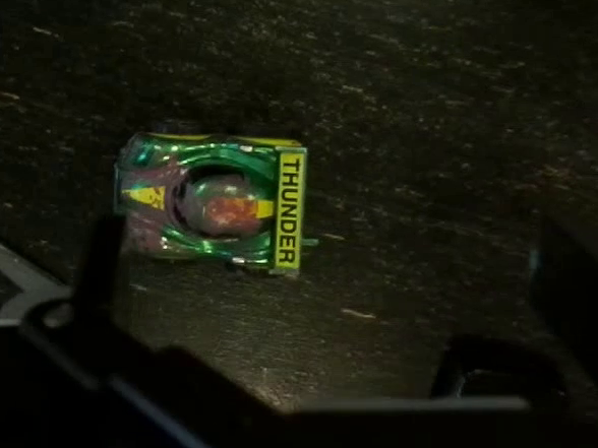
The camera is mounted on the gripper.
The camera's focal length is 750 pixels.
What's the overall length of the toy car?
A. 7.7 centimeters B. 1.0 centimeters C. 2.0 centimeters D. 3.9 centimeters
A
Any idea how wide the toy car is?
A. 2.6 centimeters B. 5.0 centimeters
B
